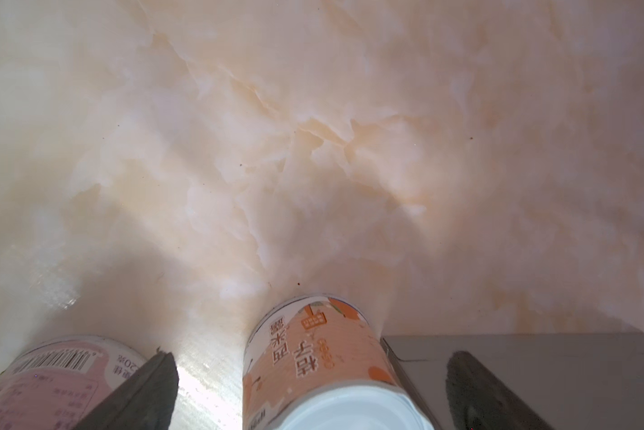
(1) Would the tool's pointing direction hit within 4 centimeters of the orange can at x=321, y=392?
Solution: Yes.
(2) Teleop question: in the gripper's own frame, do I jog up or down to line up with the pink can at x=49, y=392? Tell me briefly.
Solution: Shift down.
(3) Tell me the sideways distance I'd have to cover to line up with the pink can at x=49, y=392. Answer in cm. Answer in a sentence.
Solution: The lateral offset of the pink can at x=49, y=392 from the gripper fingertips is 9.7 centimeters to the left.
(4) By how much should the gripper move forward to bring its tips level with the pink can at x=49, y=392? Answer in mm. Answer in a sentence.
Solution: Counting only the direction the gripper points, the pink can at x=49, y=392 is ahead of the jaw tips by 11 millimeters.
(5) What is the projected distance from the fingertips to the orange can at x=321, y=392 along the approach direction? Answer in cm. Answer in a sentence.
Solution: The forward distance from the fingertips along the gripper's pointing direction to the orange can at x=321, y=392 is 0.6 centimeters.
